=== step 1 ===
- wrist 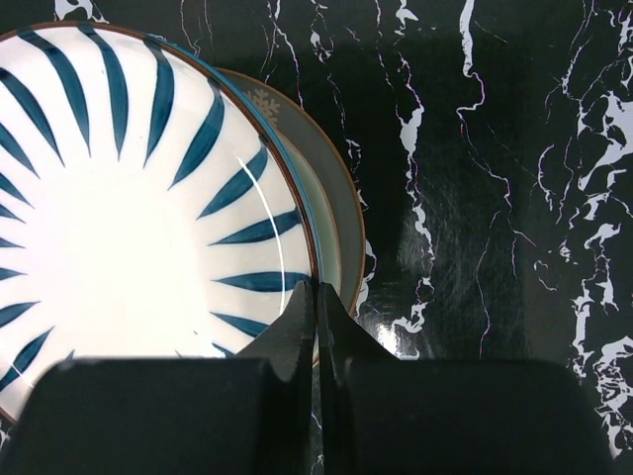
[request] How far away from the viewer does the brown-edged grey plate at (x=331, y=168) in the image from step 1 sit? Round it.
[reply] The range from the camera to the brown-edged grey plate at (x=331, y=168) in the image from step 1 is 22 cm.
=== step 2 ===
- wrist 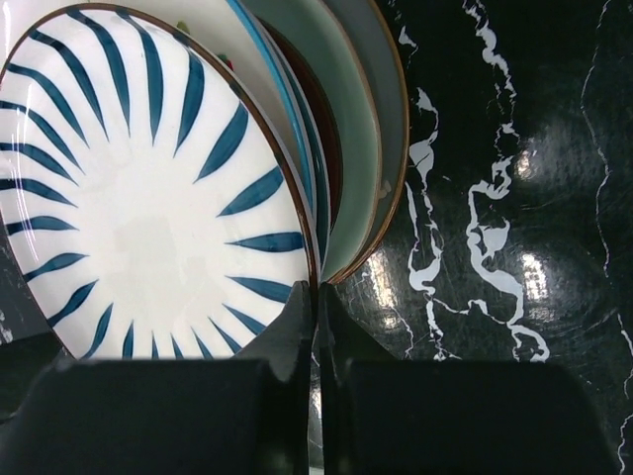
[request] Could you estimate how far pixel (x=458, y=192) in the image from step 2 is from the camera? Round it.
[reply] Pixel (x=458, y=192) in the image from step 2 lies at roughly 22 cm from the camera.
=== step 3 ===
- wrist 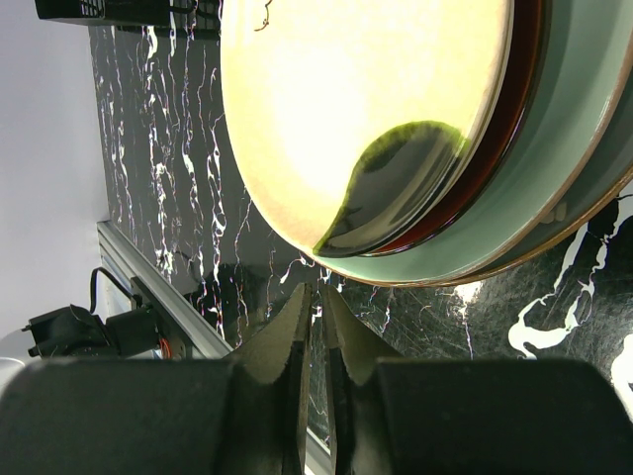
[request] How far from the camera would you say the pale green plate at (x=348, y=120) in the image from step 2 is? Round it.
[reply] The pale green plate at (x=348, y=120) in the image from step 2 appears at a camera distance of 18 cm.
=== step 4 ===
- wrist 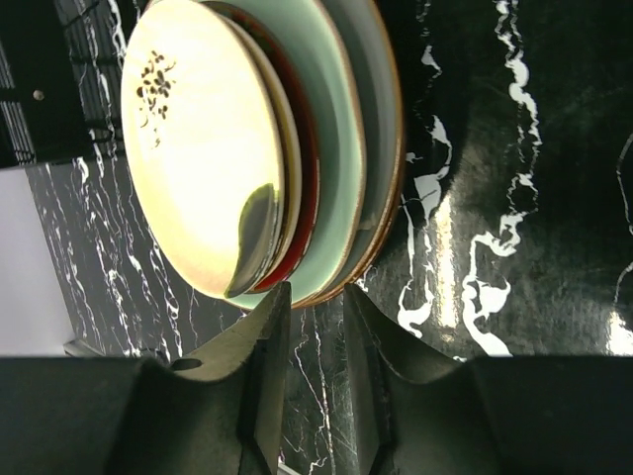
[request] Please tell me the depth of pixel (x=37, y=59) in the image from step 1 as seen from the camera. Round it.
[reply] Looking through the camera, pixel (x=37, y=59) in the image from step 1 is about 16 cm away.
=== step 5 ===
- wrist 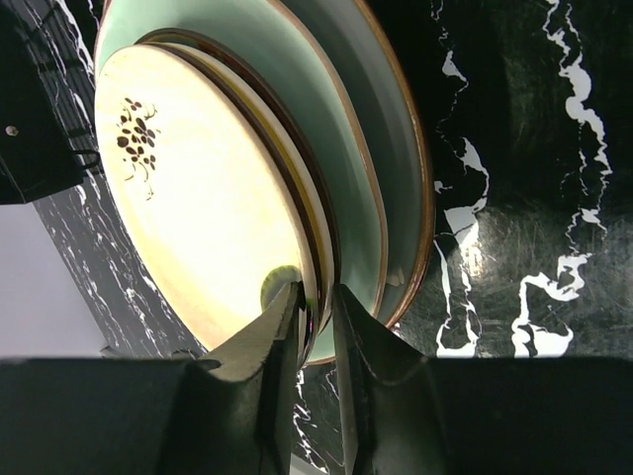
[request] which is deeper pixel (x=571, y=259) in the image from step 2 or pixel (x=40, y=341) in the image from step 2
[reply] Between pixel (x=571, y=259) in the image from step 2 and pixel (x=40, y=341) in the image from step 2, the one lying at greater depth is pixel (x=40, y=341) in the image from step 2.
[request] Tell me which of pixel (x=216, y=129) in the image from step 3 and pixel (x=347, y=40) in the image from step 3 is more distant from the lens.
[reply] Depth comparison of pixel (x=216, y=129) in the image from step 3 and pixel (x=347, y=40) in the image from step 3: the farther is pixel (x=216, y=129) in the image from step 3.
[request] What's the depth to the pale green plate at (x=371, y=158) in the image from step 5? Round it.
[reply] Relative to the camera, the pale green plate at (x=371, y=158) in the image from step 5 sits at a depth of 13 cm.
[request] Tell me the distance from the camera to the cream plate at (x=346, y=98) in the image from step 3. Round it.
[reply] From the lens, the cream plate at (x=346, y=98) in the image from step 3 is about 15 cm away.
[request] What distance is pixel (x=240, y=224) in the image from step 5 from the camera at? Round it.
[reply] The picture puts pixel (x=240, y=224) in the image from step 5 at a depth of 17 cm.
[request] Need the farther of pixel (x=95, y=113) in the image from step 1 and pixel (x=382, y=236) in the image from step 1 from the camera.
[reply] Comparing how far pixel (x=95, y=113) in the image from step 1 and pixel (x=382, y=236) in the image from step 1 are from the camera, the farther is pixel (x=382, y=236) in the image from step 1.
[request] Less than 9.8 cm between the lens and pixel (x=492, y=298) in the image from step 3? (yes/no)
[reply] No.
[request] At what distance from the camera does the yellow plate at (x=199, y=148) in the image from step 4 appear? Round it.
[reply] The range from the camera to the yellow plate at (x=199, y=148) in the image from step 4 is 22 cm.
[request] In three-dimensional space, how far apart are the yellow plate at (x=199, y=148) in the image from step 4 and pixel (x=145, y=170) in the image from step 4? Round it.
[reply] The distance separating the yellow plate at (x=199, y=148) in the image from step 4 and pixel (x=145, y=170) in the image from step 4 is roughly 6 cm.
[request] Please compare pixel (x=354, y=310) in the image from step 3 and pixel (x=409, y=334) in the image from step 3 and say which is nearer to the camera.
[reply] Weighing pixel (x=354, y=310) in the image from step 3 against pixel (x=409, y=334) in the image from step 3 for camera distance, the nearer is pixel (x=354, y=310) in the image from step 3.
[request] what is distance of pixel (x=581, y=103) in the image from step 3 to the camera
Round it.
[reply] Pixel (x=581, y=103) in the image from step 3 sits 10 cm from the camera.
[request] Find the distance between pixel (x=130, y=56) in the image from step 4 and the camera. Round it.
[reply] From the look of it, pixel (x=130, y=56) in the image from step 4 is 22 cm from the camera.
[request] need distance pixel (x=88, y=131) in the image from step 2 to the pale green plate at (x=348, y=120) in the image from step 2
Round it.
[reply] Measured point to point, pixel (x=88, y=131) in the image from step 2 and the pale green plate at (x=348, y=120) in the image from step 2 are 13 cm apart.
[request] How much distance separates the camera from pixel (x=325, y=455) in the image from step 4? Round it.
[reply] The estimated depth of pixel (x=325, y=455) in the image from step 4 from the camera is 31 cm.
